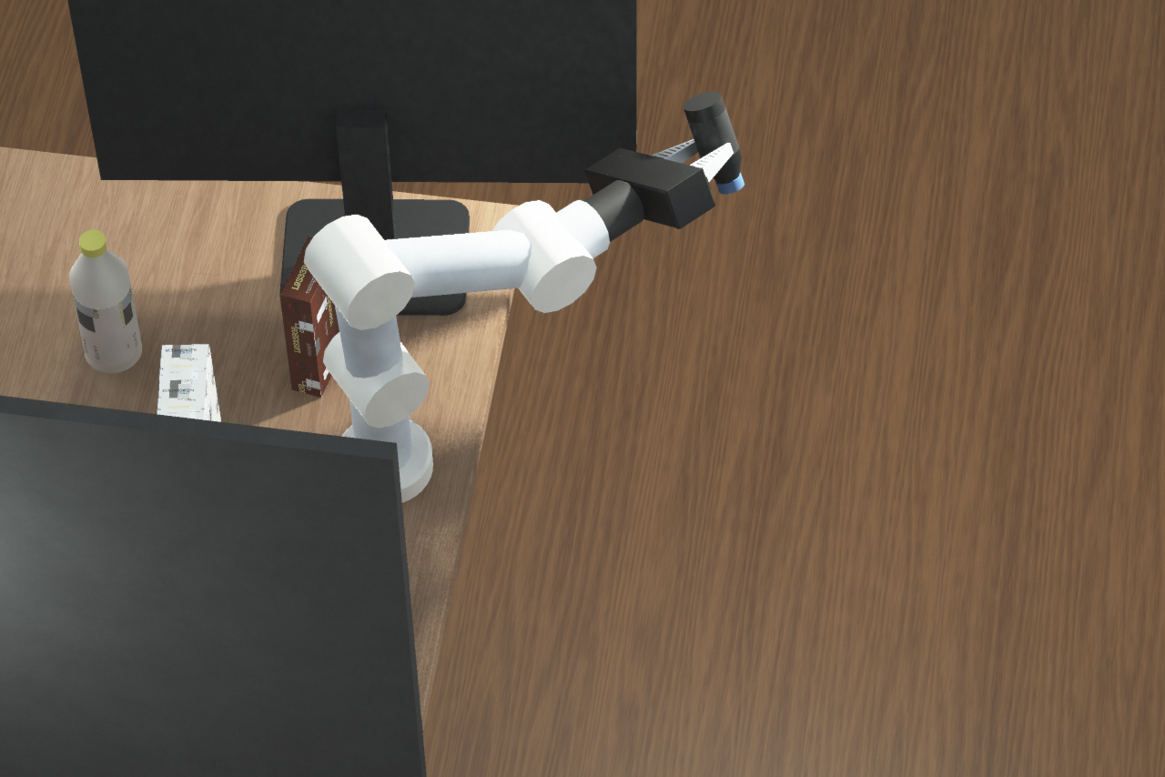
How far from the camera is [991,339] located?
5398mm

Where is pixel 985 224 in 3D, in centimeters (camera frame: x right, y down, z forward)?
(60.8, -24.8, 552.5)

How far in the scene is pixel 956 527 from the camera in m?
5.204

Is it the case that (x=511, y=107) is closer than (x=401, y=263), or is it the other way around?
(x=401, y=263)

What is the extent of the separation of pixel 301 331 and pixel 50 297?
36.5 centimetres

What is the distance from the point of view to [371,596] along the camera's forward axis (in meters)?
3.681

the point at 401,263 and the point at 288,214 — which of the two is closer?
the point at 401,263

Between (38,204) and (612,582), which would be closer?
(38,204)

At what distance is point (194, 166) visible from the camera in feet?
13.833

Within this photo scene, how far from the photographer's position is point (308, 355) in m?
4.177

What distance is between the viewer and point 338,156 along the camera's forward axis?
4.199 m

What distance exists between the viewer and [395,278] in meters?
3.840

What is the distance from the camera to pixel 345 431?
417.2 centimetres

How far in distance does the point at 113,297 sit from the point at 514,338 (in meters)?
1.328

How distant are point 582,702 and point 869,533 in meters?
0.492

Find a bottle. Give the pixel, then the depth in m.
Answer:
(714, 136), 4.060 m

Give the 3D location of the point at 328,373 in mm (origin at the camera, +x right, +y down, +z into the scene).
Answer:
(-295, -17, 4240)

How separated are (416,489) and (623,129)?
47.0cm
